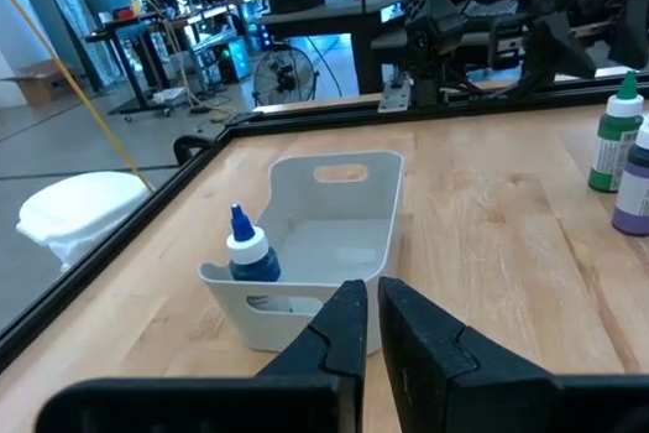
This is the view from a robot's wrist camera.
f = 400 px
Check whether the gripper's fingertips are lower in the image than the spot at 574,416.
No.
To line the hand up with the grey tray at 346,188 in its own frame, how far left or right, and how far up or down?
To center the grey tray at 346,188 on the tool axis, the gripper moves 6 mm to the right and 65 mm down.
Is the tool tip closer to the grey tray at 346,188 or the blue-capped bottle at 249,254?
The answer is the blue-capped bottle.
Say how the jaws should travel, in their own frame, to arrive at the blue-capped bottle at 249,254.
You'd move 67 mm to the left, 62 mm down and 155 mm forward.
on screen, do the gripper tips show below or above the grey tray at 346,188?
In the picture, the gripper tips are below the grey tray at 346,188.
